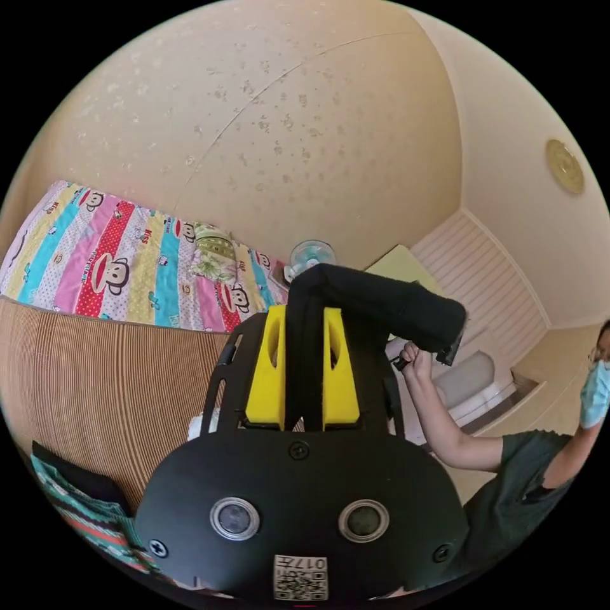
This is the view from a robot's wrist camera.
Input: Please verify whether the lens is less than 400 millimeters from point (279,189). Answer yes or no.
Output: No.
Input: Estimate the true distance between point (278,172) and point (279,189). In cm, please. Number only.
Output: 12.2
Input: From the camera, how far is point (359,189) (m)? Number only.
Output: 1.206
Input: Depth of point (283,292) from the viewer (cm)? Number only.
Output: 139.3
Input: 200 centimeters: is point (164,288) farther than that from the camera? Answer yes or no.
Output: No.
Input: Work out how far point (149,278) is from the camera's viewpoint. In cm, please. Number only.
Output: 58.7
